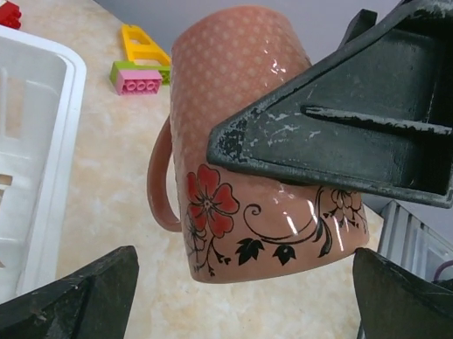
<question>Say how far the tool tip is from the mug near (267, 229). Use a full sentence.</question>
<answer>Measured at the fingertips, my distance to the mug near (267, 229) is 2.2 centimeters.</answer>
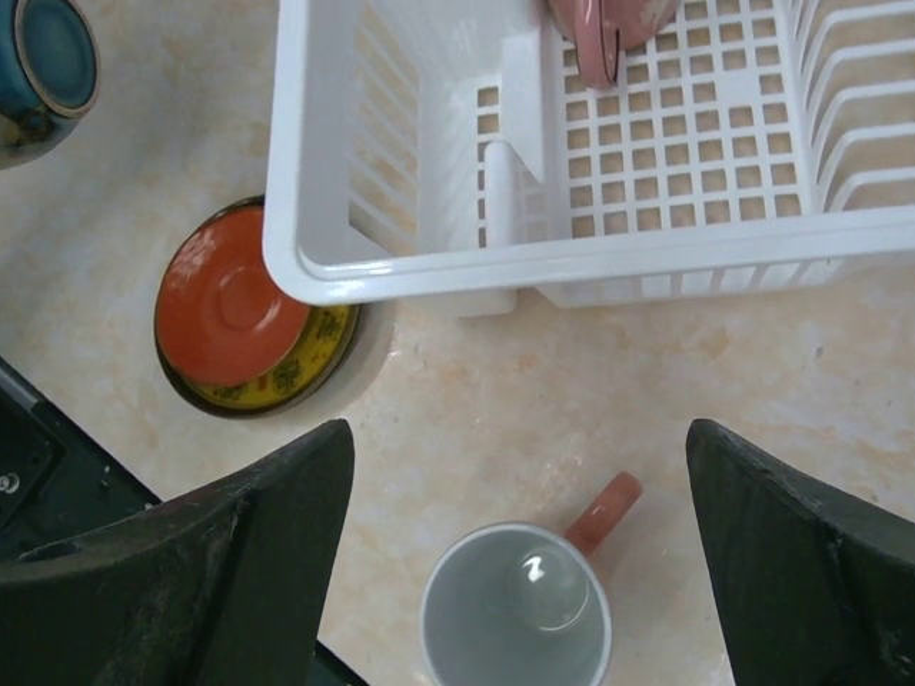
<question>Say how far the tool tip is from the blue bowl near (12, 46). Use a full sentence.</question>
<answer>Measured at the fingertips, my distance to the blue bowl near (12, 46) is 30.0 centimeters.</answer>
